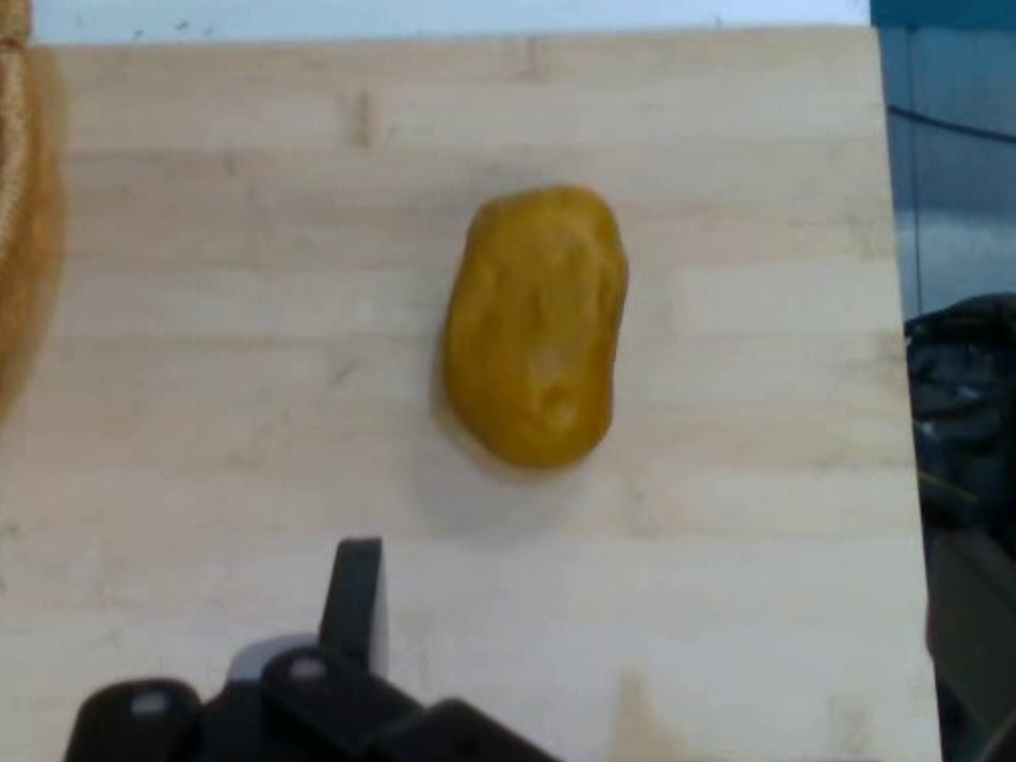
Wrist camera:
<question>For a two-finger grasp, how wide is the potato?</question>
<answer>5.4 cm</answer>
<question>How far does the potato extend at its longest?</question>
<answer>9.2 cm</answer>
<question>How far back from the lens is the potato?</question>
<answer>38.0 cm</answer>
